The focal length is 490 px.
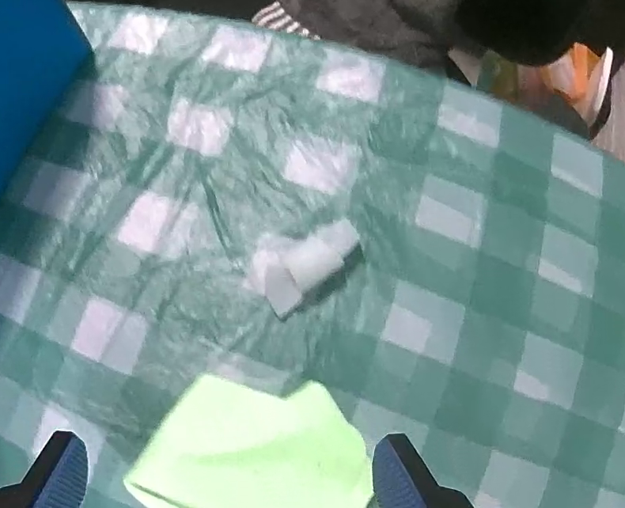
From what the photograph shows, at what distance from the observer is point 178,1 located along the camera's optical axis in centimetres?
58.5

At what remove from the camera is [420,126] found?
26.0 cm

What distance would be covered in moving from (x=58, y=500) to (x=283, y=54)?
0.259m

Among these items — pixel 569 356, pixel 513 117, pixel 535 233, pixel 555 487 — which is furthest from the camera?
pixel 513 117

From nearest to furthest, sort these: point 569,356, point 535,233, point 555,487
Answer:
point 555,487 < point 569,356 < point 535,233

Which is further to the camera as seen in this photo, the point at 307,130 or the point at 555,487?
the point at 307,130

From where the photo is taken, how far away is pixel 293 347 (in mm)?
222

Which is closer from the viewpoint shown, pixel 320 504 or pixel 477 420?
pixel 320 504

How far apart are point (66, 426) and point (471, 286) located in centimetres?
21.2

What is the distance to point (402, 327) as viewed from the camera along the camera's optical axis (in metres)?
0.226

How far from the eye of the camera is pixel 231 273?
0.764 feet

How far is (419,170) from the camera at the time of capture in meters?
0.252

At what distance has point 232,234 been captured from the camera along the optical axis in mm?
239

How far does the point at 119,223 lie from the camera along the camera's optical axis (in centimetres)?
24.0

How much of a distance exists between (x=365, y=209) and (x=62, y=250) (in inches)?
6.30

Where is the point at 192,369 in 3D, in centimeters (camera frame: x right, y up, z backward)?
(-5.5, -5.4, -21.8)

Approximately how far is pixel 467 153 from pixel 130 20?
22.7cm

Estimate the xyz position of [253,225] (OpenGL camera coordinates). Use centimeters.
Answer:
(-2.9, 1.4, -24.0)

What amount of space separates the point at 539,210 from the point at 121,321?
22.7cm

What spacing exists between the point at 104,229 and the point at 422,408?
18.3cm

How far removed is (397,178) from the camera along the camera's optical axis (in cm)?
25.0

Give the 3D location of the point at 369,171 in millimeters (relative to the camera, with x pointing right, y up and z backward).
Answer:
(30, 43, -251)

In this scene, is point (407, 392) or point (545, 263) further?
point (545, 263)
